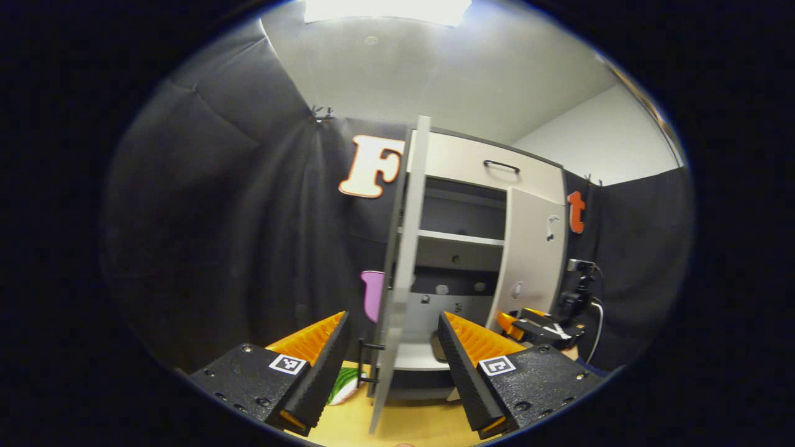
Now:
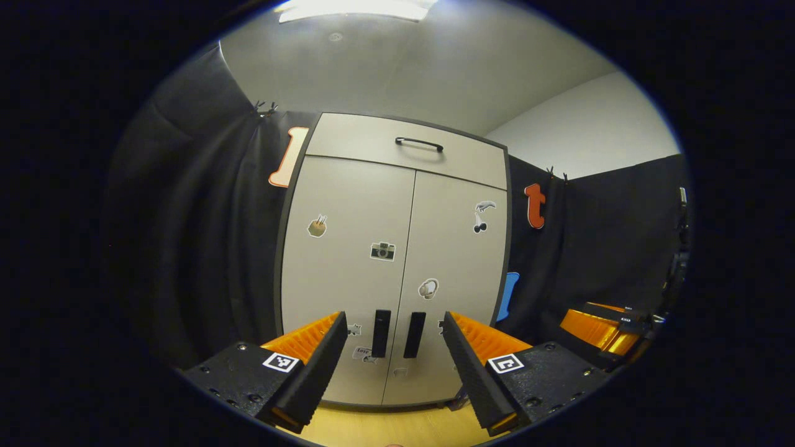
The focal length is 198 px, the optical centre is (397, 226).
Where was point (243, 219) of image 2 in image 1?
[312, 226]
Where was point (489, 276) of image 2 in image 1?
[551, 279]
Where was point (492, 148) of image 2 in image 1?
[553, 167]
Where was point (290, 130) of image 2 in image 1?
[355, 138]
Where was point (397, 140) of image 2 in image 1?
[485, 162]
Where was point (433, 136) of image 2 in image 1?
[511, 159]
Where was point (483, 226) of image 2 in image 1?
[552, 236]
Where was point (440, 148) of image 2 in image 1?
[517, 170]
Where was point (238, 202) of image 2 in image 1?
[306, 210]
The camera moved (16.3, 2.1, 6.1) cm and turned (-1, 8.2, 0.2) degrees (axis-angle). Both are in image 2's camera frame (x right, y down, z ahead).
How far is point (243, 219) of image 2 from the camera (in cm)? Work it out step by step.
In image 1: (312, 226)
Lens distortion: too large to triangulate
Depth: about 58.4 cm
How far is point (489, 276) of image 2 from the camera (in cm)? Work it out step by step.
In image 1: (551, 279)
Lens distortion: too large to triangulate
Depth: about 41.9 cm
